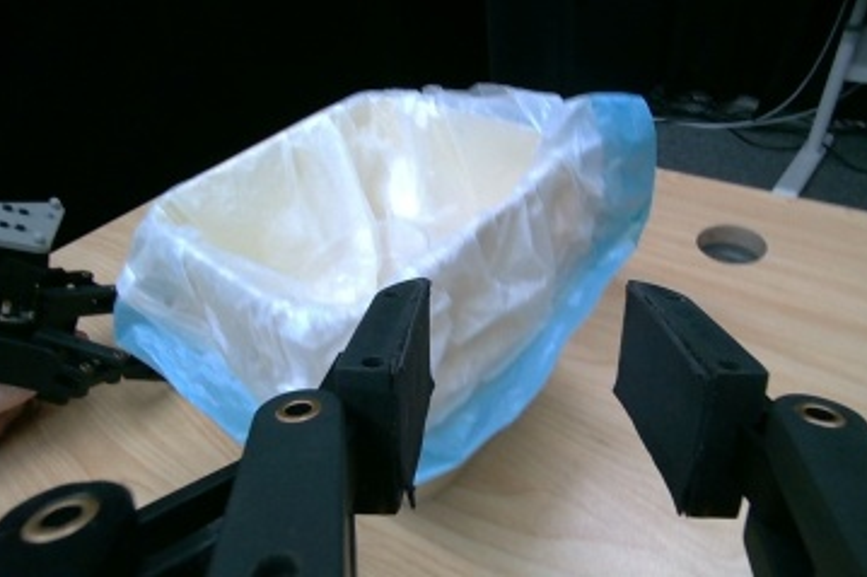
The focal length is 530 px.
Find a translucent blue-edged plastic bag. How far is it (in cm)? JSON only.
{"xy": [368, 257], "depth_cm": 32.7}
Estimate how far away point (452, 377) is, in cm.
20.7
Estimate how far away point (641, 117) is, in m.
0.233
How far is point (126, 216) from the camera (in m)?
0.552
